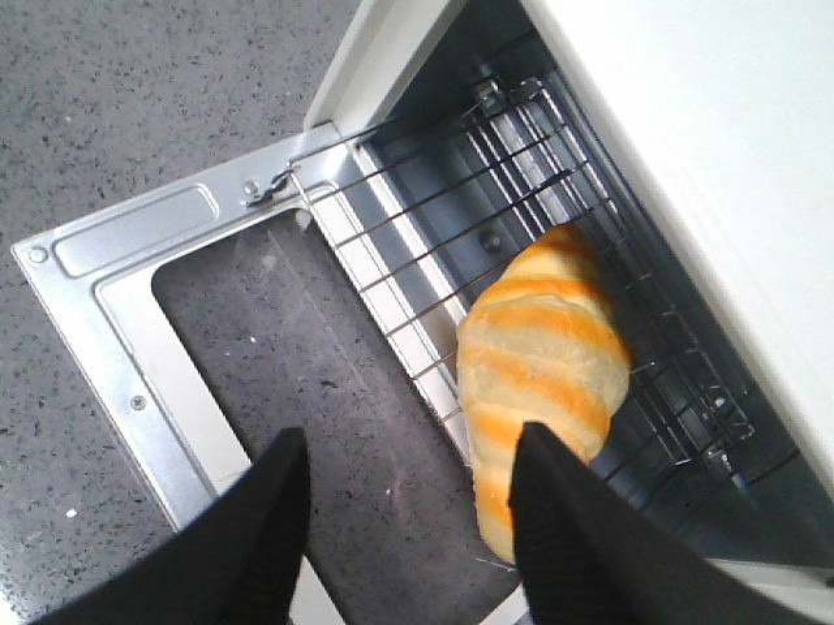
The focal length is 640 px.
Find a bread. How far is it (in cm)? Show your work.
Pixel: (542, 357)
Opposite edges: (461, 405), (627, 379)
Apparent size = sqrt((627 - 461)**2 + (405 - 379)**2) = 168 px
True size ~ 7.3 cm
Distance = focal length * true size / apparent size = 640 * 7.3 / 168 = 27.8 cm
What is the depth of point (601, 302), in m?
0.282
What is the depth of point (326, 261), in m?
0.364
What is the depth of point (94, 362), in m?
0.268
